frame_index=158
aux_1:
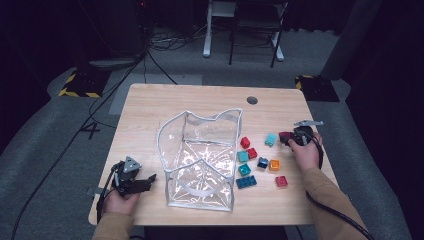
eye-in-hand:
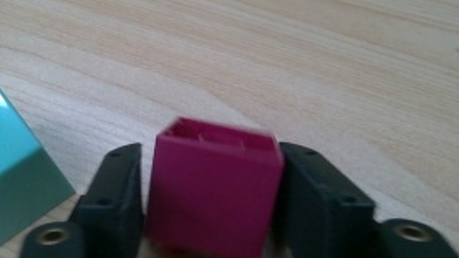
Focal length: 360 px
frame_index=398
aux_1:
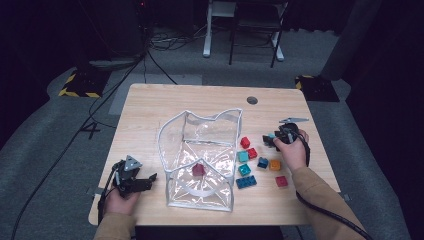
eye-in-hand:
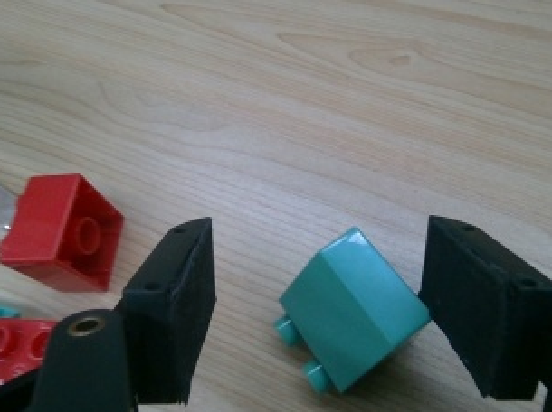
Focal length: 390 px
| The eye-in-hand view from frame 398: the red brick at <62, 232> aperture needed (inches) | 1.4 |
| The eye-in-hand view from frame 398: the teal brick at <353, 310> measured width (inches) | 1.3 |
